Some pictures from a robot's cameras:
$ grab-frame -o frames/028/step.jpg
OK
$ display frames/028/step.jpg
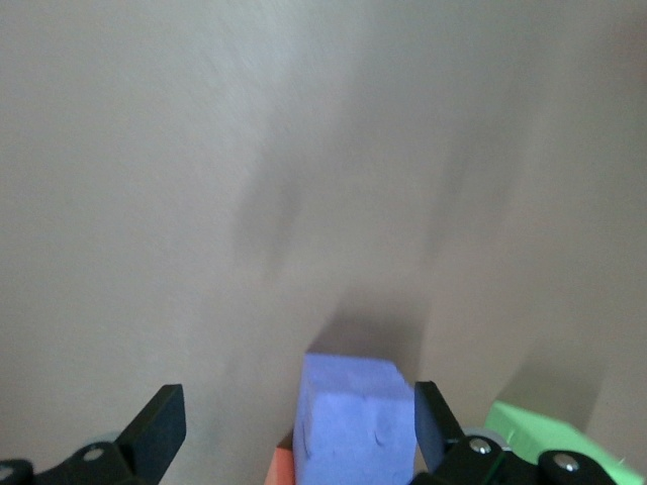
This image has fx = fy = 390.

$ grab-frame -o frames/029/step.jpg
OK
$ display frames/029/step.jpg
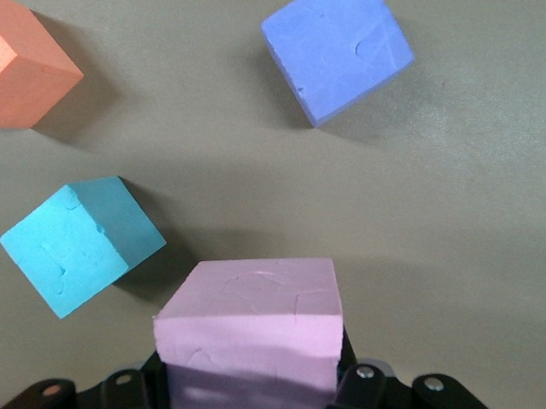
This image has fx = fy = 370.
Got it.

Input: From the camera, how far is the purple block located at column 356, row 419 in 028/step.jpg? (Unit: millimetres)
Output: about 195 millimeters
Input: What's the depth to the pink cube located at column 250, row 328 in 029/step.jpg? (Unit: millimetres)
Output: about 116 millimeters
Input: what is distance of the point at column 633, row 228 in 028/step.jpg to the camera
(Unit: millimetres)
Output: about 270 millimeters
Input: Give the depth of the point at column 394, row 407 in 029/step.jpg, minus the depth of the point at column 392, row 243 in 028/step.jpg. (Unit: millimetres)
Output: -147 millimeters
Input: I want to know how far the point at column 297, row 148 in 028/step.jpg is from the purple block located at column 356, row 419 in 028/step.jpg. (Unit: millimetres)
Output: about 155 millimeters
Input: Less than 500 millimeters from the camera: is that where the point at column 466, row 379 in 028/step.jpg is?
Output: yes
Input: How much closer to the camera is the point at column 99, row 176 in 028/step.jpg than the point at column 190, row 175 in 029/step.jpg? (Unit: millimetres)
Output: 37 millimeters
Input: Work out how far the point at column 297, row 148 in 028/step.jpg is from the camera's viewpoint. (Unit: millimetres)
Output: about 237 millimeters
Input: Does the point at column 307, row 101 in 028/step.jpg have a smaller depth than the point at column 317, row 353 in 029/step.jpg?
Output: no
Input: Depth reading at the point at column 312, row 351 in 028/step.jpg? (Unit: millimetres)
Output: about 249 millimeters
